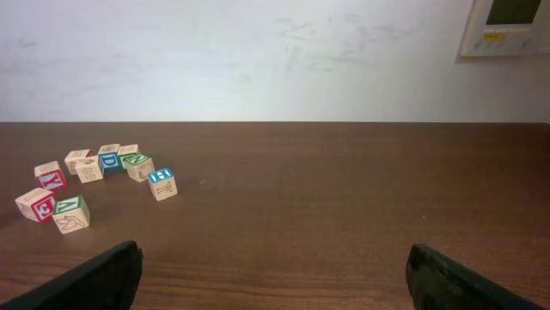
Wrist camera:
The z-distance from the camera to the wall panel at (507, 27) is 50.3 cm.
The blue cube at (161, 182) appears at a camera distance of 38.8 cm.
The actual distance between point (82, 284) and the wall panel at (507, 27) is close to 69.5 cm.
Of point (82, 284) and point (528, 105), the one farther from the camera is point (528, 105).
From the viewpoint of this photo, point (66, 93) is 62.4 cm away.
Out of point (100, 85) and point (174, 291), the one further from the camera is point (100, 85).
